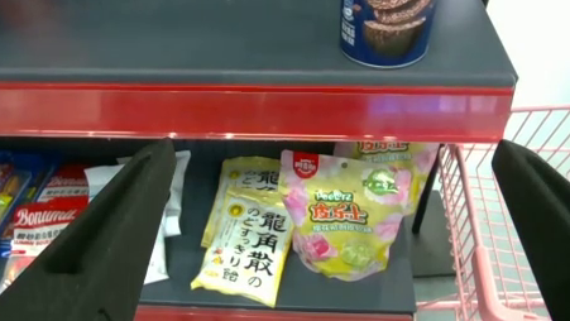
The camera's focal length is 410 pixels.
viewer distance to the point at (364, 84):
11in
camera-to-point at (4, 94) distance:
12in
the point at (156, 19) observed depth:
14in
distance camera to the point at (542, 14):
87in
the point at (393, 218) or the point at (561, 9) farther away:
the point at (561, 9)
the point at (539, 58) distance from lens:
78in
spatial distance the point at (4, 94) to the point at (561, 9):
106in
